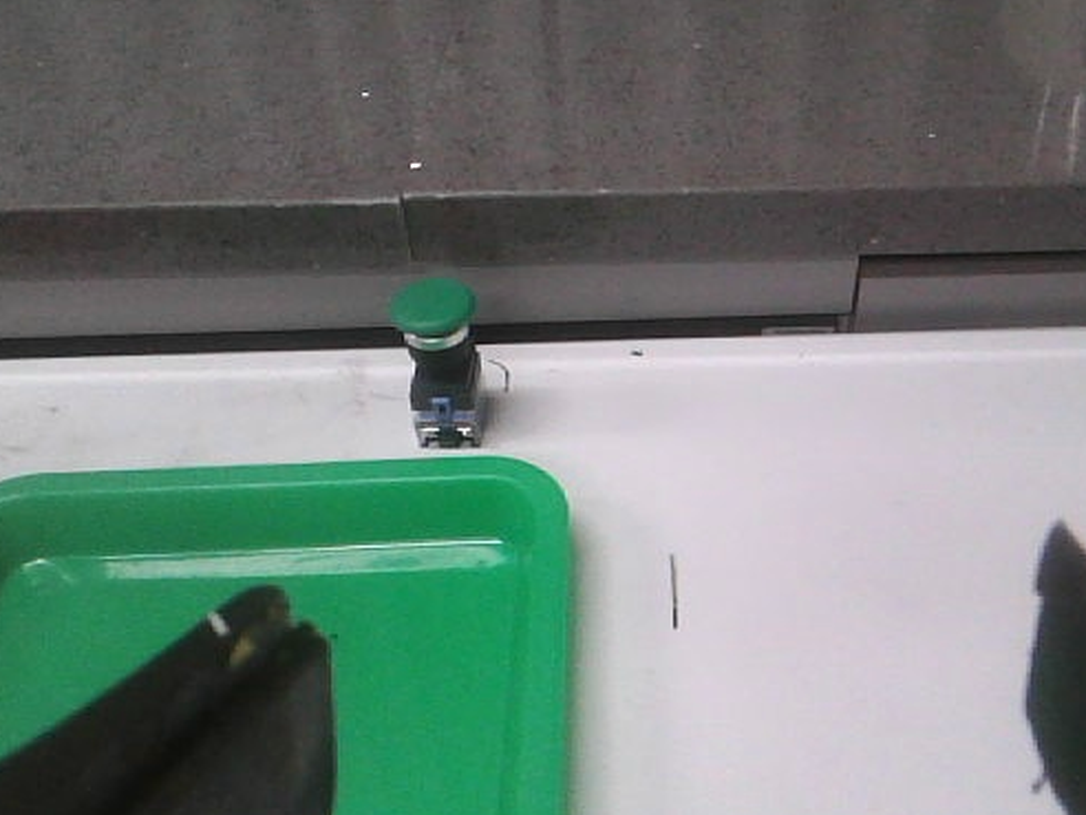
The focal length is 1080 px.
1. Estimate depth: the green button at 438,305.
482mm
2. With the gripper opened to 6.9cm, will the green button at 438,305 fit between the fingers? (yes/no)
yes
